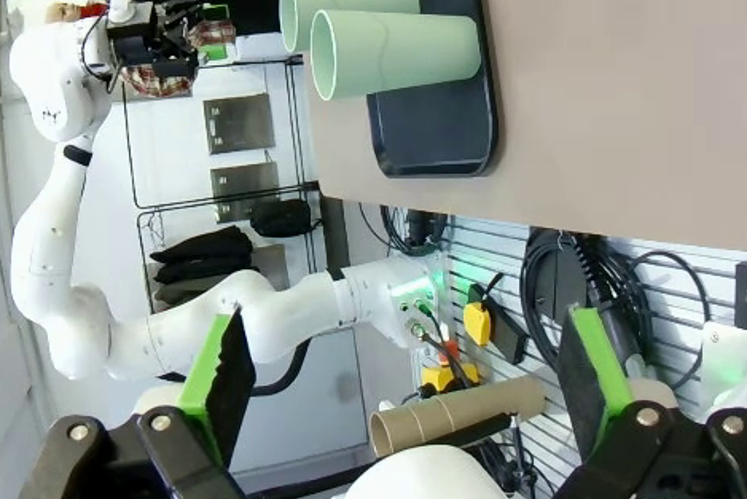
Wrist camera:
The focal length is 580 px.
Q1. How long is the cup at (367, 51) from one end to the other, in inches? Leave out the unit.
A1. 6.7

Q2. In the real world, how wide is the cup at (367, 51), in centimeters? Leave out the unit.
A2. 7.2

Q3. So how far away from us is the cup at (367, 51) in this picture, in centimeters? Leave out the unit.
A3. 51.3

